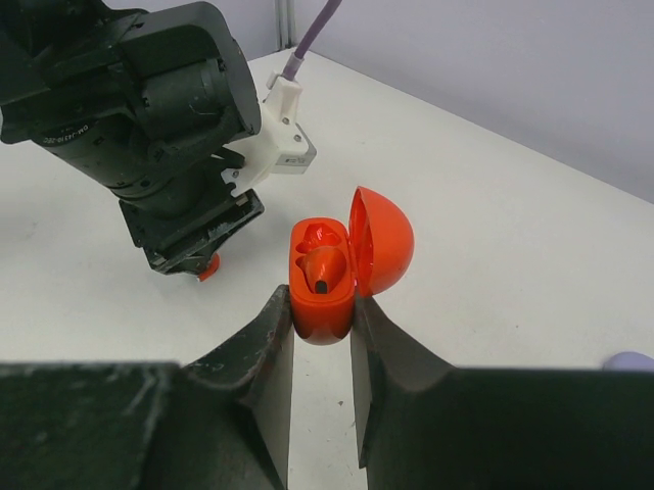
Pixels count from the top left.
What distance is there between the orange charging case at (x=325, y=291) and the spot at (x=633, y=29)? I need it in cm. Return JSON. Answer: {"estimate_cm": 54.9}
More than 20 centimetres between the camera and the orange charging case at (x=325, y=291)? Return JSON. Answer: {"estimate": false}
From the camera's point of view, is the spot at (x=633, y=29) more than 20 centimetres away? Return JSON. Answer: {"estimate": true}
How far off is the spot at (x=178, y=88) from whoever took this picture? I need it in cm. Return JSON. Answer: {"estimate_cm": 20.3}
Depth-wise, which is further back, the spot at (x=520, y=305) or the spot at (x=93, y=83)? Return JSON. Answer: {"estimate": "spot at (x=520, y=305)"}
Compare the spot at (x=92, y=59) with the spot at (x=273, y=119): which one is closer to the camera? Return JSON. Answer: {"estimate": "spot at (x=92, y=59)"}
depth from camera for the spot at (x=181, y=114)
I need it in cm. Return JSON. Answer: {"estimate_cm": 20.8}
Based on this photo, what's the distance between the spot at (x=178, y=88) and the spot at (x=273, y=119)? I need it in cm. Return JSON. Answer: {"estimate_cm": 10.4}
